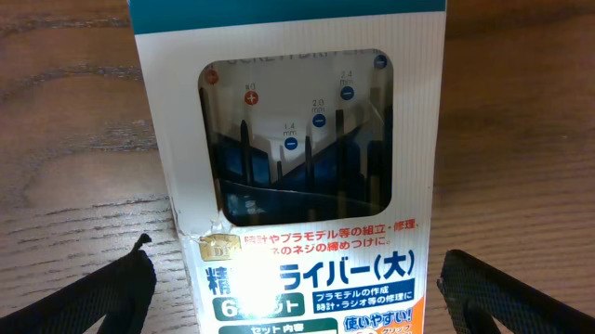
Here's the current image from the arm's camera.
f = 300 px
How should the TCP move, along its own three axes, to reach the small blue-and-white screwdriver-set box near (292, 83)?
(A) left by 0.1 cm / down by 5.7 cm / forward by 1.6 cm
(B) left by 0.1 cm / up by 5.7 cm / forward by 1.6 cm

(B) left by 0.1 cm / up by 5.7 cm / forward by 1.6 cm

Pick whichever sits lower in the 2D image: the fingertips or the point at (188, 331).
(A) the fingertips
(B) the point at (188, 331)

(B) the point at (188, 331)

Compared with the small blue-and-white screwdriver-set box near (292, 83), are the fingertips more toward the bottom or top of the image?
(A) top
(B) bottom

(B) bottom

